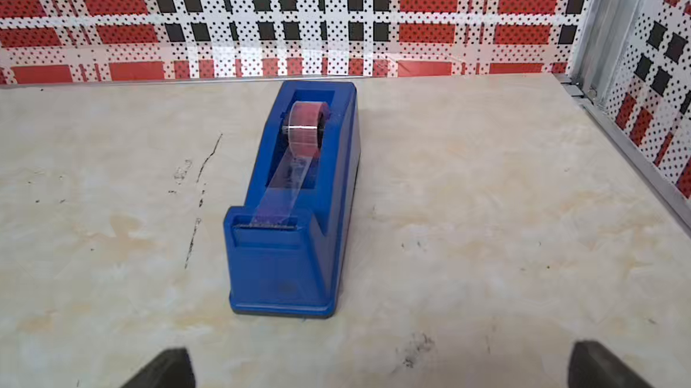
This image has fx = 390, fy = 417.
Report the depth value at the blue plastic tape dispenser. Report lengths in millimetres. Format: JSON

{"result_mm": 195}

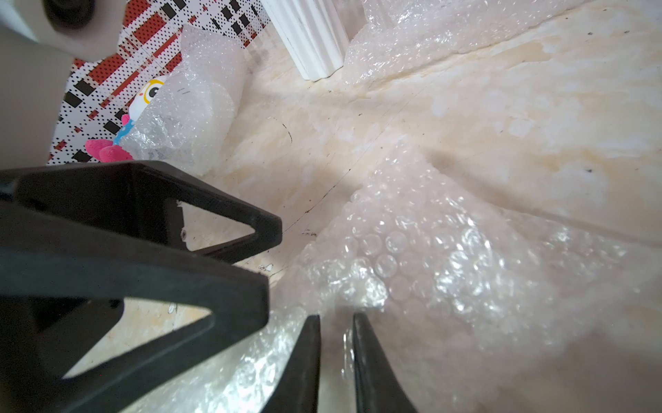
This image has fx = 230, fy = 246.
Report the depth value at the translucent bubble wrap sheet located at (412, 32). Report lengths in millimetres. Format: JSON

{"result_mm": 223}

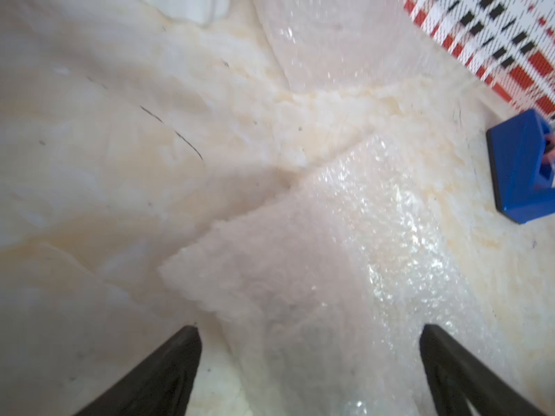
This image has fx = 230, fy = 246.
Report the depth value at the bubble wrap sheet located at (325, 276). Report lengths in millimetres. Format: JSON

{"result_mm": 180}

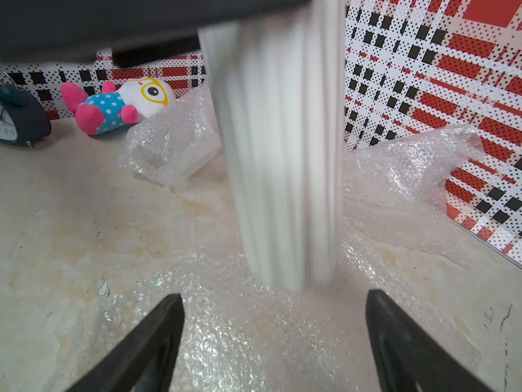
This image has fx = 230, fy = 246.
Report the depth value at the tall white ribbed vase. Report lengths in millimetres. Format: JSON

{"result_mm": 92}

